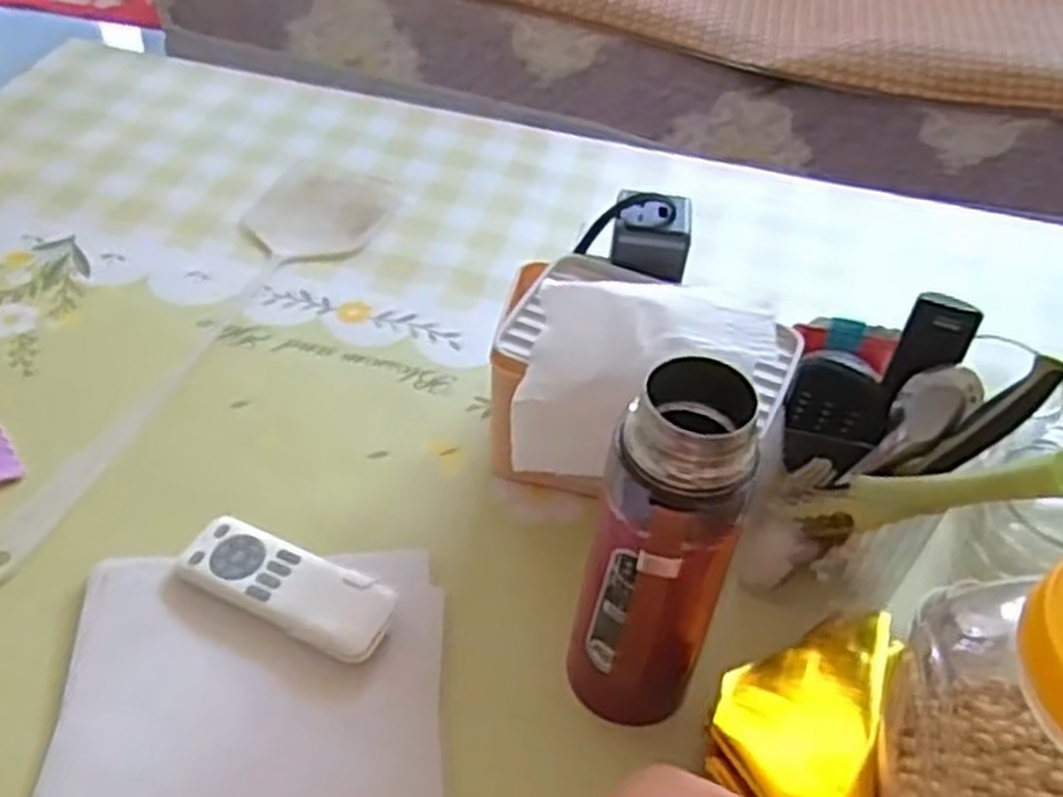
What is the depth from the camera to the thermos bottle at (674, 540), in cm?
43.7
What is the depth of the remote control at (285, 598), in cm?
53.4
